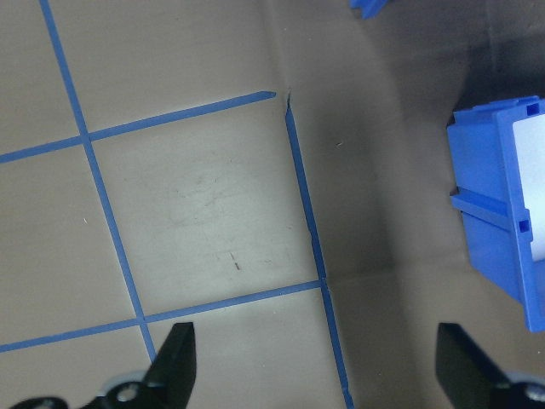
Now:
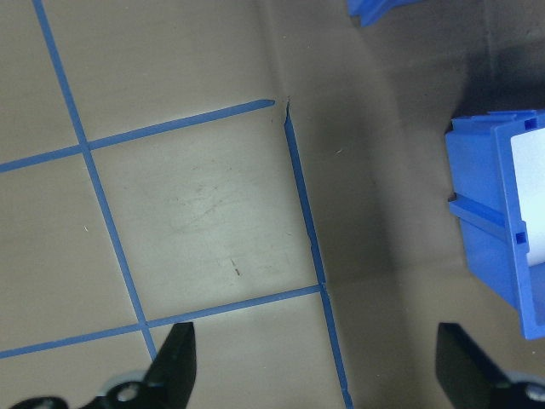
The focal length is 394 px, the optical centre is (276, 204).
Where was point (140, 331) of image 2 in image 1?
[137, 326]
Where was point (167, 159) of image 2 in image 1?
[167, 151]
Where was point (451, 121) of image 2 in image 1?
[453, 114]
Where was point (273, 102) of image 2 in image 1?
[274, 94]
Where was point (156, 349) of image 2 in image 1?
[154, 346]
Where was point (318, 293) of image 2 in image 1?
[318, 288]
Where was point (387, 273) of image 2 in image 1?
[389, 269]
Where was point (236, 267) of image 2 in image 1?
[235, 262]
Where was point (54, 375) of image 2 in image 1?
[50, 370]
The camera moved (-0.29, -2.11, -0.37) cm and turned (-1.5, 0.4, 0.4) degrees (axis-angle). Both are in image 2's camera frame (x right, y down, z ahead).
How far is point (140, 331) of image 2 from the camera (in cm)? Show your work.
Match in image 1: (137, 326)
Lens distortion: small
With the camera's turn undone = (137, 326) rotated by (1.5, -0.4, -0.4) degrees = (136, 316)
Shift in y = 316 - 331 = -15 px
Pixels from centre = 316 - 204 = 112 px
Depth = (focal length * move down - pixels from centre * move ahead) / shift = (394 * (-2.11) - 112 * (-0.37)) / (-15) = (-831.34 - (-41.44)) / (-15) = -789.9 / (-15) = 52.7 cm
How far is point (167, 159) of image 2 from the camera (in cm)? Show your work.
Match in image 1: (167, 151)
Lens distortion: small
With the camera's turn undone = (167, 151) rotated by (1.5, -0.4, -0.4) degrees = (163, 141)
Shift in y = 141 - 159 = -18 px
Pixels from centre = 141 - 204 = -63 px
Depth = (focal length * move down - pixels from centre * move ahead) / shift = (394 * (-2.11) - (-63) * (-0.37)) / (-18) = (-831.34 - 23.31) / (-18) = -854.65 / (-18) = 47.5 cm
